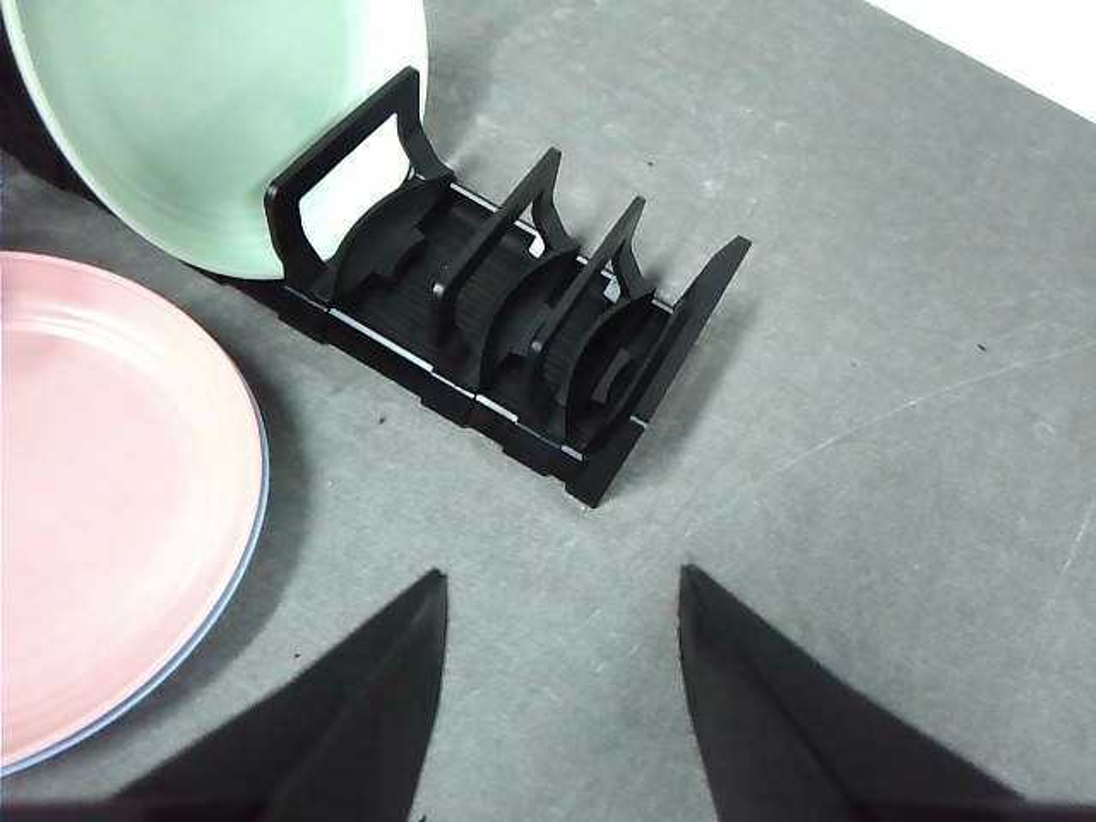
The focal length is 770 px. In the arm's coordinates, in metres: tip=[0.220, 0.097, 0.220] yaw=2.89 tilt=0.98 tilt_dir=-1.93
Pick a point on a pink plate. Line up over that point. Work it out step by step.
Pink plate: pixel (134, 444)
Spot straight below the gripper: (472, 789)
Offset right in the picture ≈ -0.147 m
Offset up in the picture ≈ 0.118 m
Picture right, in the arm's axes = (cos(yaw), sin(yaw)) = (cos(2.89), sin(2.89)) = (-0.969, 0.249)
Picture up, in the arm's axes = (-sin(yaw), cos(yaw)) = (-0.249, -0.969)
Move = offset right · picture right + offset up · picture up = -0.147 · (-0.969, 0.249) + 0.118 · (-0.249, -0.969) = (0.113, -0.151) m
New position = tip + move = (0.220, 0.097) + (0.113, -0.151) = (0.333, -0.054) m
Length of the move = √(0.113² + (-0.151)²) = 0.189 m
Lined up before moving (within 0.02 m)? 0.189 ≥ 0.02, so no
